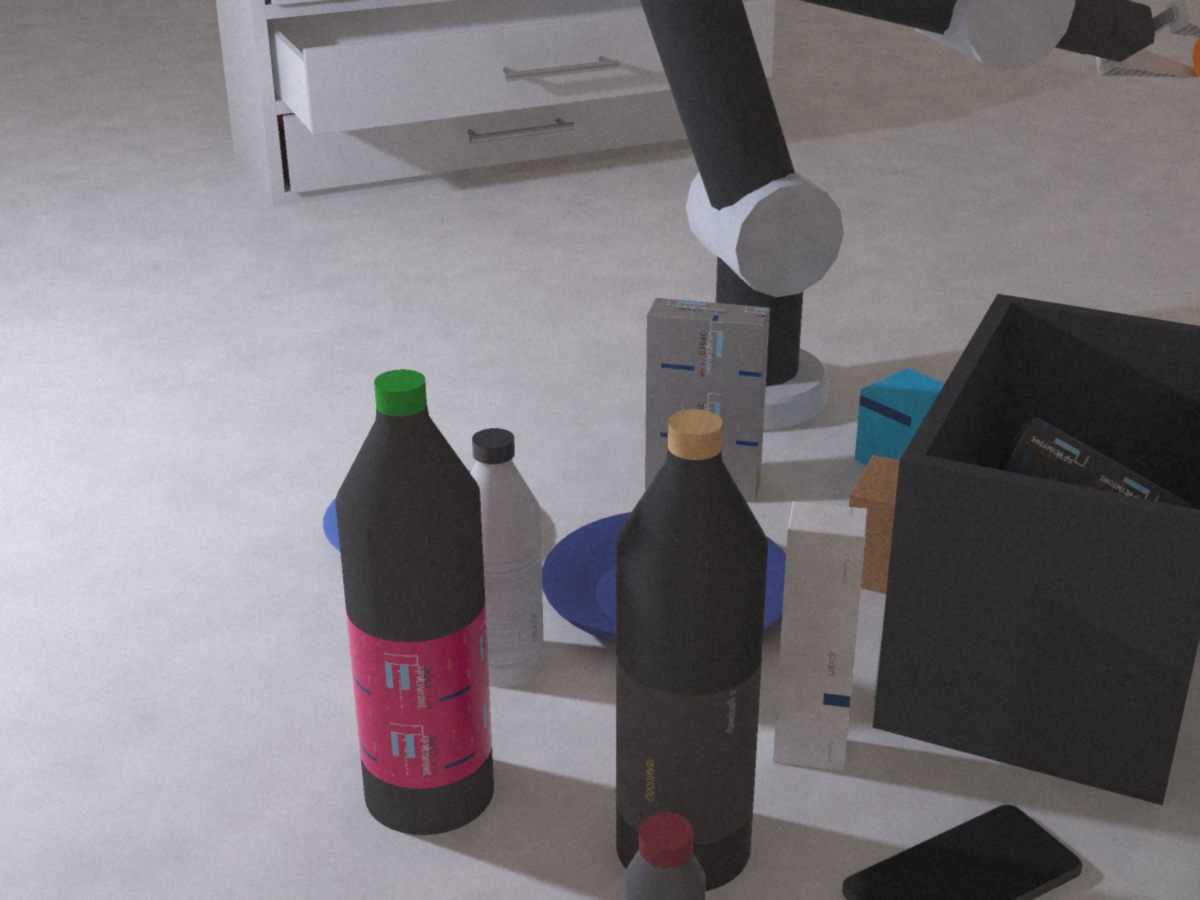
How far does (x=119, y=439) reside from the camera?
1.511m

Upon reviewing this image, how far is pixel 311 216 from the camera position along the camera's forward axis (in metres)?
2.045

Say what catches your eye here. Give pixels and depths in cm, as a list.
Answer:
- bottle [690, 652]: 89.4 cm
- phone [972, 863]: 99.4 cm

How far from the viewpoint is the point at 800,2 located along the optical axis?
121.47 inches

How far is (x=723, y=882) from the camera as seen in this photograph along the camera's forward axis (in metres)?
0.988

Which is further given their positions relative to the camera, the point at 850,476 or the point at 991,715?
the point at 850,476

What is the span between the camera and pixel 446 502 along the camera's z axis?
3.042 ft

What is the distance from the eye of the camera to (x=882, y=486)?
1255 mm

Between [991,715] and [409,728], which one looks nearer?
[409,728]

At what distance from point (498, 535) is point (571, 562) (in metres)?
0.195

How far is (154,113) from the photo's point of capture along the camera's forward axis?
2449 millimetres

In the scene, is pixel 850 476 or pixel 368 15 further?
pixel 368 15

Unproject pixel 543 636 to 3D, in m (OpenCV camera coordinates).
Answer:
(-0.043, 0.141, 1.185)

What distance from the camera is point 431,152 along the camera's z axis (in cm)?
212.0

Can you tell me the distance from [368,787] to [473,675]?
11.7 cm

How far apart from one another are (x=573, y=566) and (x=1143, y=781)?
1.542 feet

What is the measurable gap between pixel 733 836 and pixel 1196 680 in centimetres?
41.9

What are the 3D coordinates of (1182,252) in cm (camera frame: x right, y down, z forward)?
(71.4, -24.2, 192.4)
